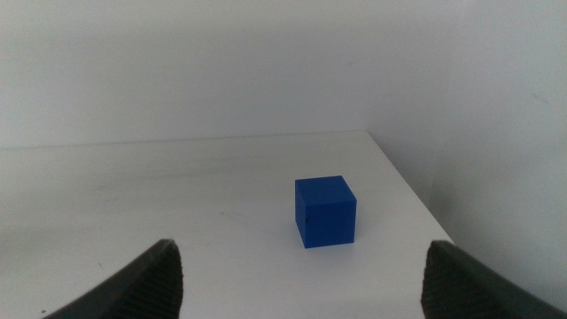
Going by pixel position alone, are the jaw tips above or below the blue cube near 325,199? below
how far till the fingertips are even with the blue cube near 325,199 24.7 centimeters
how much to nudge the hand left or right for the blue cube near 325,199 right: 3.2 centimeters
